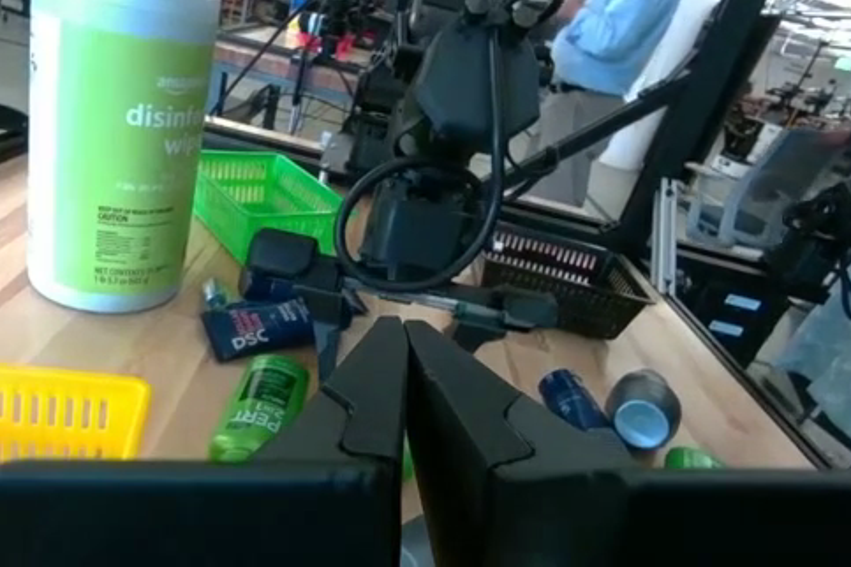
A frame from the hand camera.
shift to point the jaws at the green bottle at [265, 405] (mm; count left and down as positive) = [+56, +129]
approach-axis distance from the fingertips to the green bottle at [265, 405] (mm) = 169
